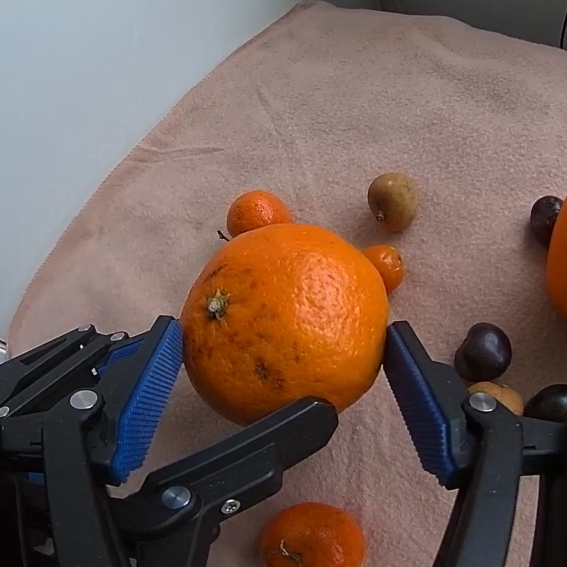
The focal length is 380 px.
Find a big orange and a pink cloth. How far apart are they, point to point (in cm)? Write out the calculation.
Big orange: at (284, 316), depth ≈ 10.1 cm
Pink cloth: at (332, 98), depth ≈ 26.9 cm
Offset in the image plane ≈ 12.5 cm
Depth offset = 26.9 - 10.1 = 16.8 cm
Distance = √(offset in the image plane² + depth offset²) = √(12.5² + 16.8²) = 20.9 cm
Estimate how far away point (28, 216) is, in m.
0.277
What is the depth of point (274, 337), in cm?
10.0
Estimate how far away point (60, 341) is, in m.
0.149
